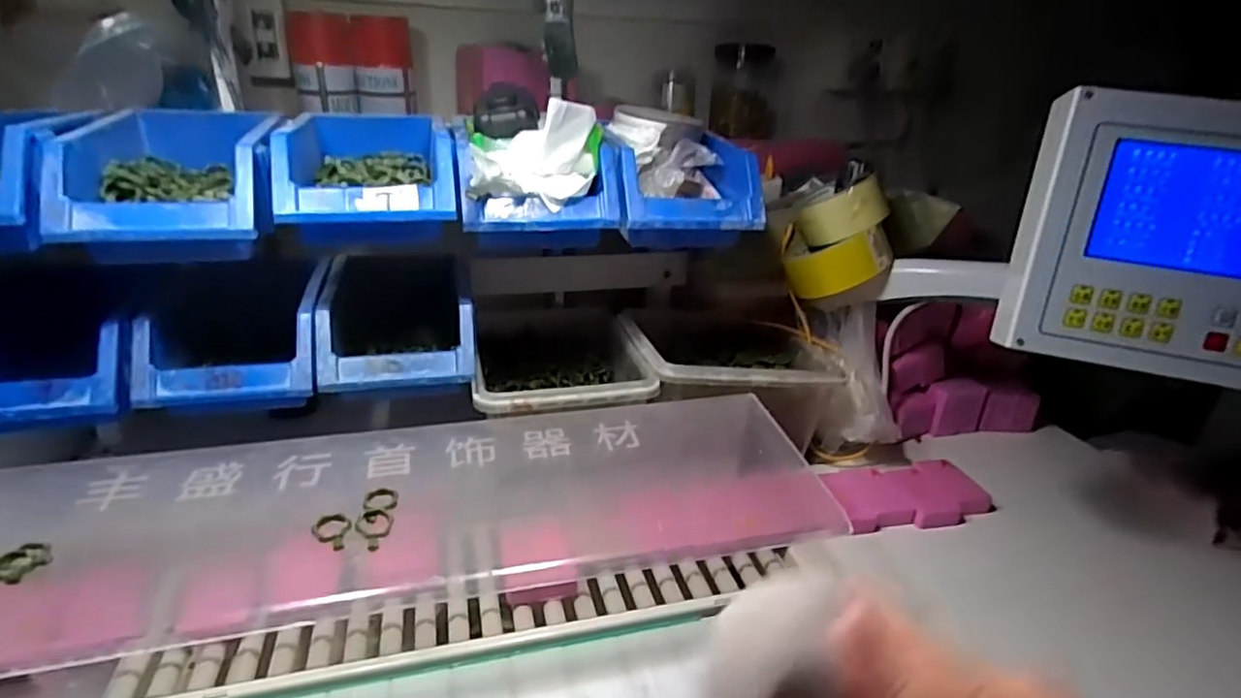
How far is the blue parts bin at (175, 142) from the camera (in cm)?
49.7
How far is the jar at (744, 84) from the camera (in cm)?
89.7
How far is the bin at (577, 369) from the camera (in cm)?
62.3
